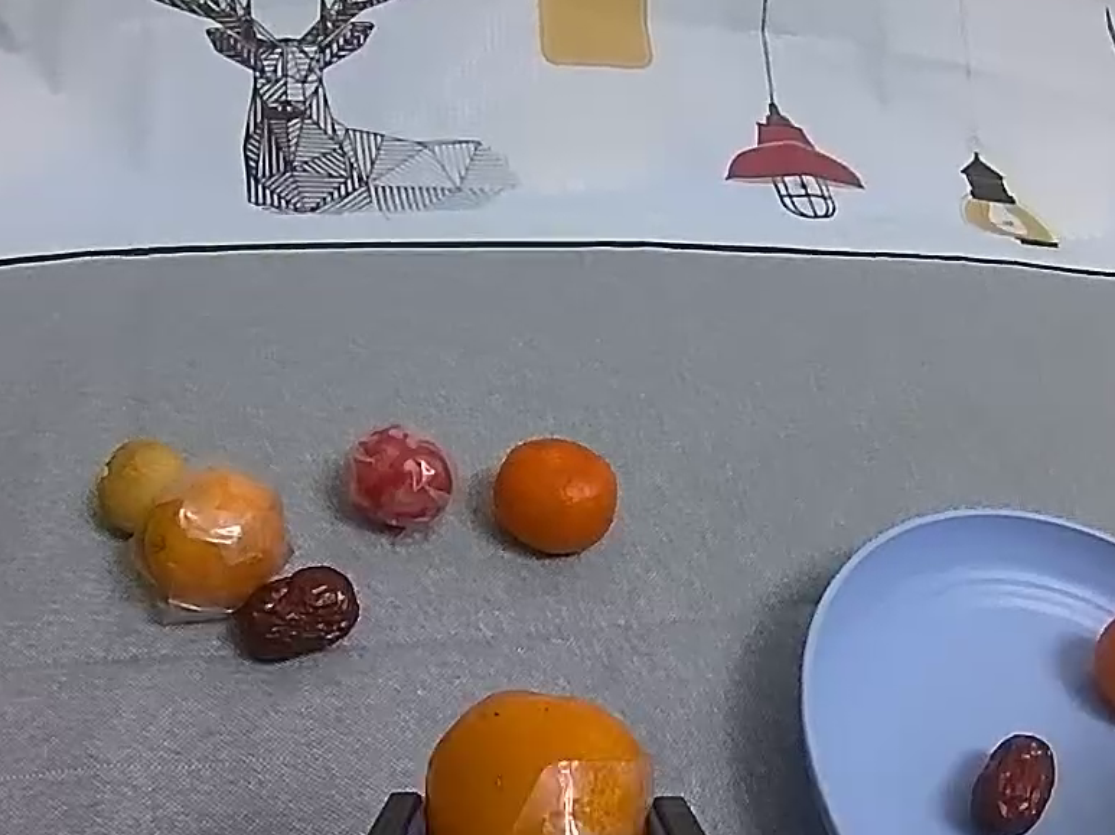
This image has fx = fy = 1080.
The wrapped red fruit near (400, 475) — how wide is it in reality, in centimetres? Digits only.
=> 3.4
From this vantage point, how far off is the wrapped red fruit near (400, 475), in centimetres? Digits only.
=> 31.2
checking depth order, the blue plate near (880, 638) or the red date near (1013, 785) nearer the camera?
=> red date
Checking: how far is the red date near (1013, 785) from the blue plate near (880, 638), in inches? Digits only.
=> 2.5
